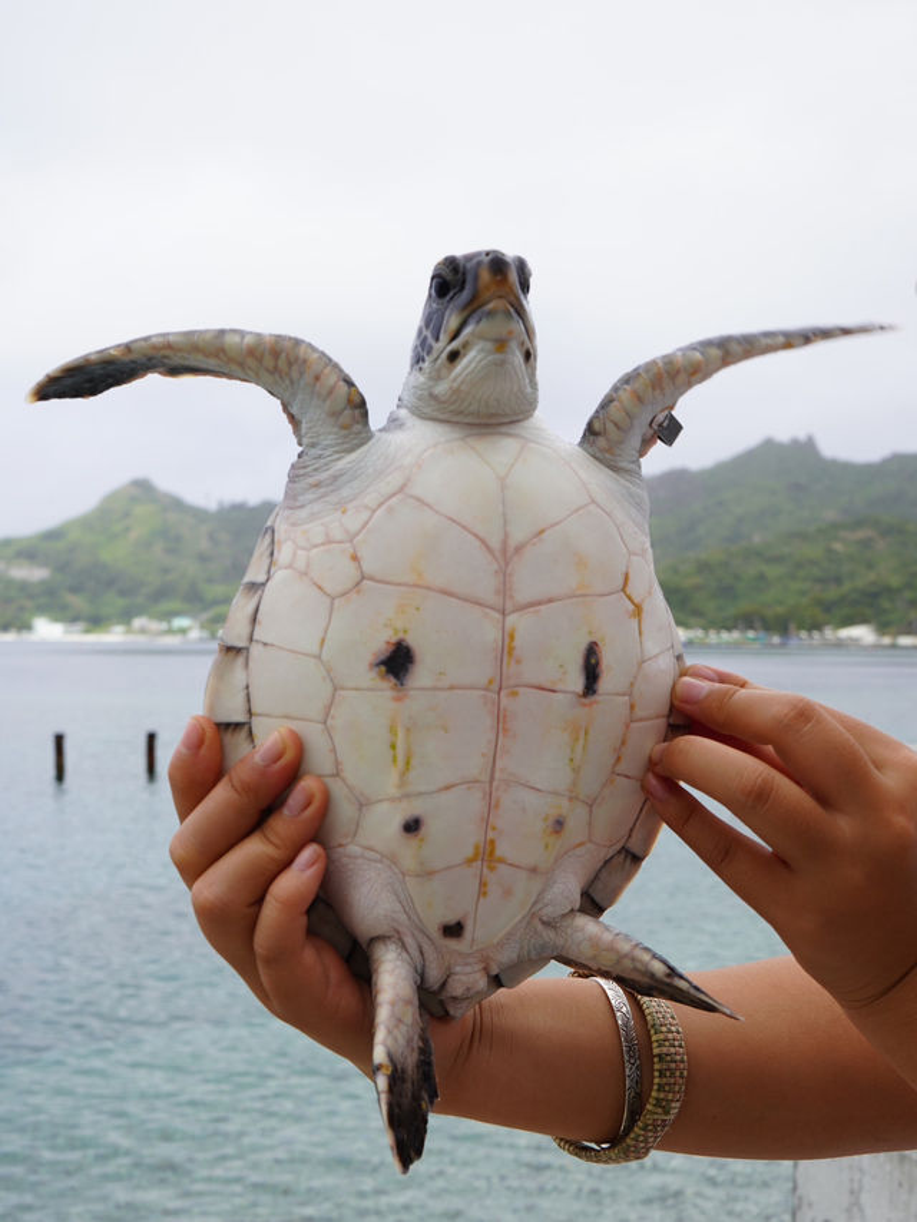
**What is the true length of the sea turtle, not its size in pixels? (in centimeters) Number only.**
31.0

**Work out which of the sea turtle and the bracelet at pixel column 658, row 1093 is closer to the camera.**
sea turtle

